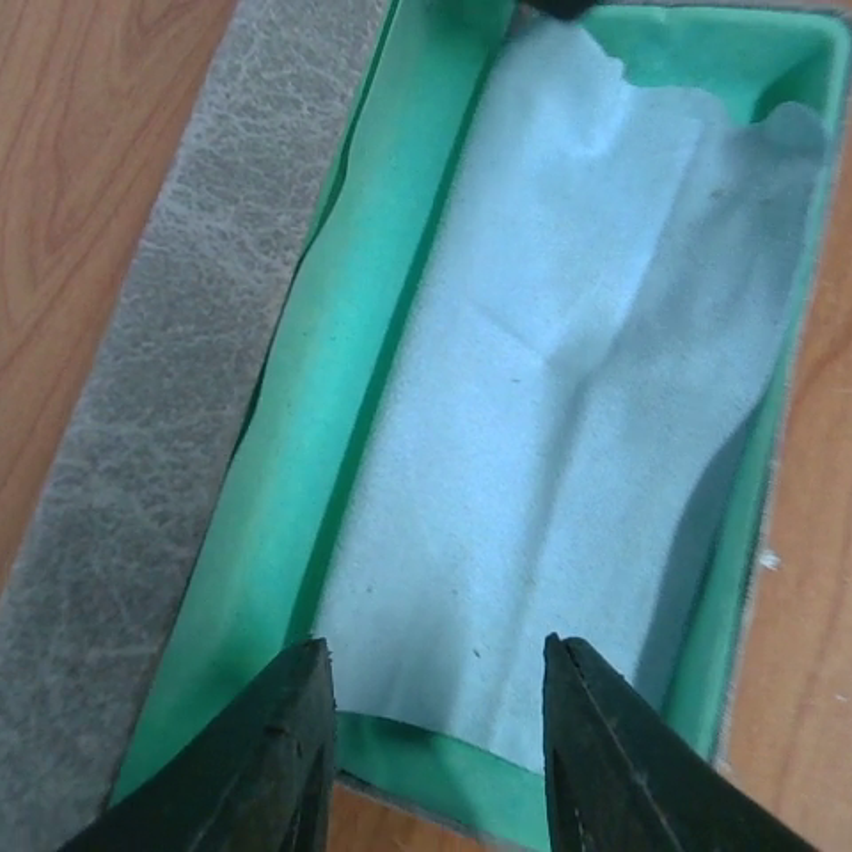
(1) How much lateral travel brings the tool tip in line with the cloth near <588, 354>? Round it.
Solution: Close to 0.03 metres right.
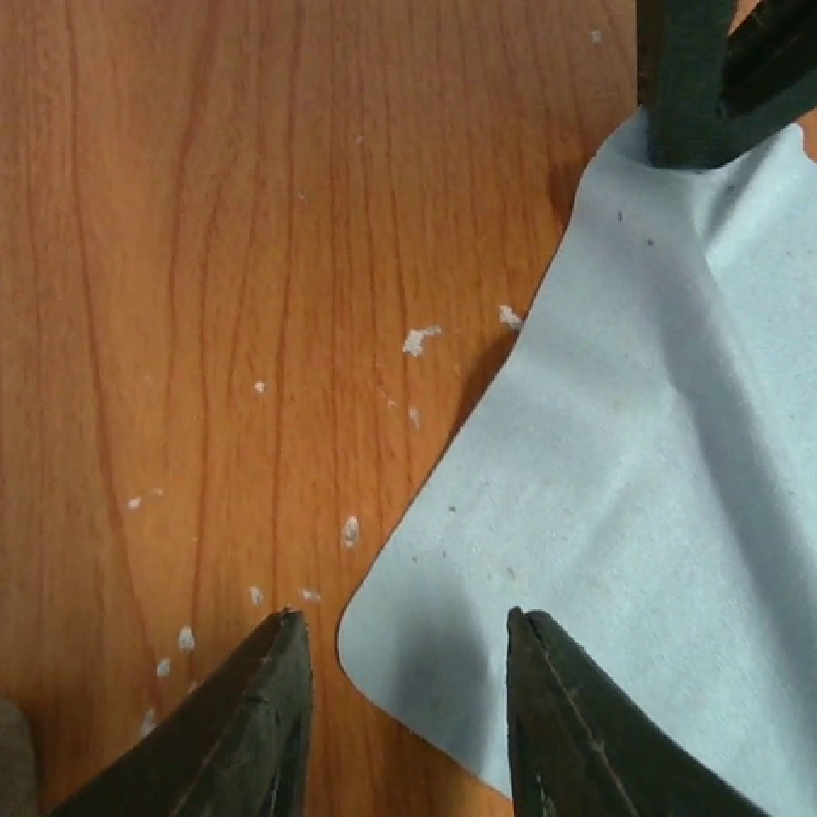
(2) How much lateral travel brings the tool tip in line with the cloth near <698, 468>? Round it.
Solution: Close to 0.05 metres right.
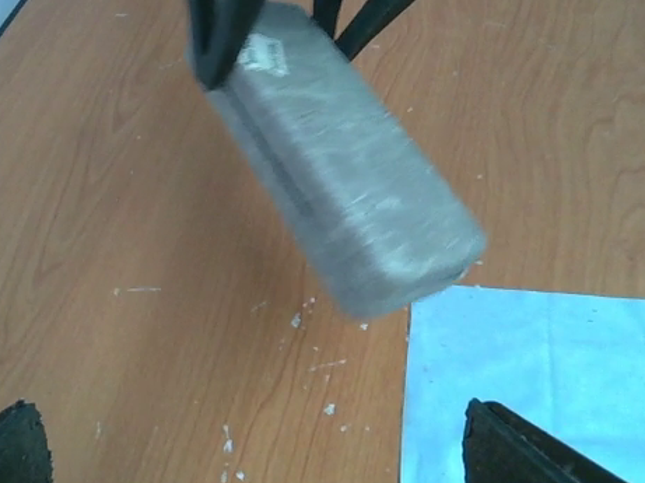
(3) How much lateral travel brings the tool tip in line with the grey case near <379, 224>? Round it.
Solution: Close to 0.05 metres right.
